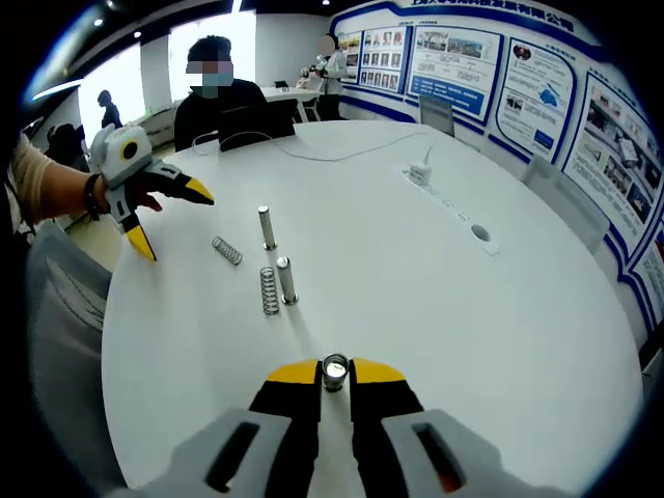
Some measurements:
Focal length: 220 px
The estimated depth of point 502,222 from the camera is 356 mm.
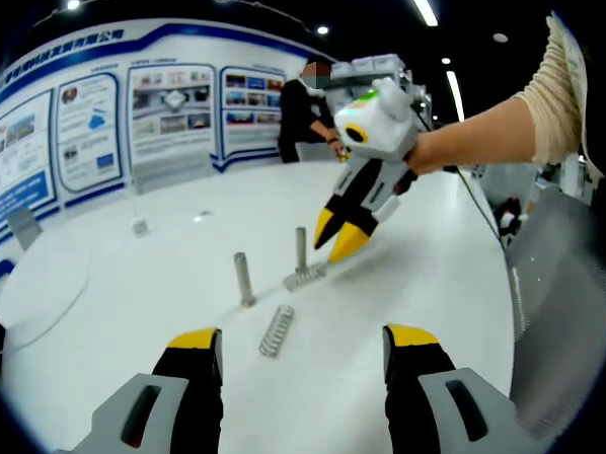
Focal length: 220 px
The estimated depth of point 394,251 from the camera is 303 mm.
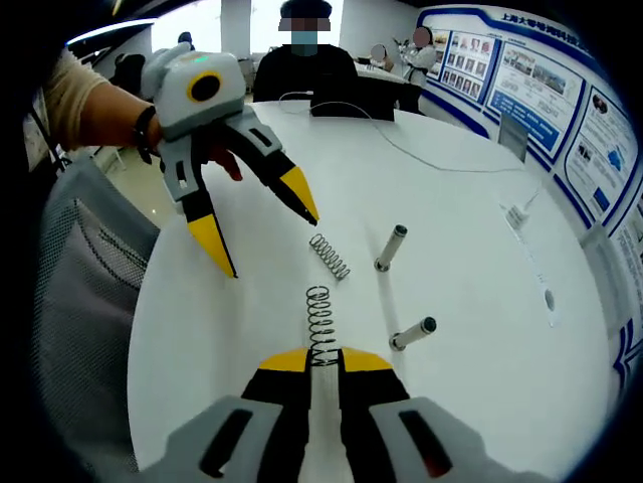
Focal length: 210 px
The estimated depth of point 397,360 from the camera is 159 mm.
